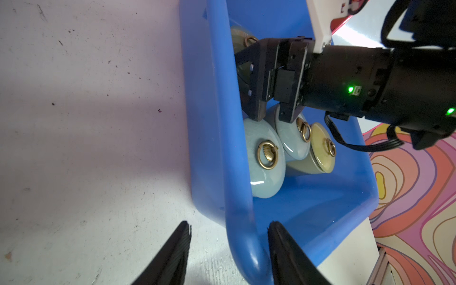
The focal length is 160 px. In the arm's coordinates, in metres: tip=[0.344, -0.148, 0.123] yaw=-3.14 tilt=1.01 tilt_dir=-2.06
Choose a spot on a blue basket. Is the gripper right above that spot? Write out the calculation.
Blue basket: pixel (331, 213)
Going straight down, the gripper lands at: (228, 230)
Error right in the image ~ 0.157 m
Error up in the image ~ 0.005 m
Image right, in the arm's axes = (cos(yaw), sin(yaw)) = (cos(-3.14), sin(-3.14)) = (-1.000, -0.002)
Image up, in the arm's axes = (-sin(yaw), cos(yaw)) = (0.002, -1.000)
Move = error right * image right + error up * image up = 0.157 * (-1.000, -0.002) + 0.005 * (0.002, -1.000) = (-0.157, -0.005) m
Target = tip + move = (0.344, -0.148) + (-0.157, -0.005) = (0.187, -0.153) m
Distance to move = sqrt((-0.157)**2 + (-0.005)**2) = 0.157 m
Lined up (within 0.02 m)? 0.157 >= 0.02, so no
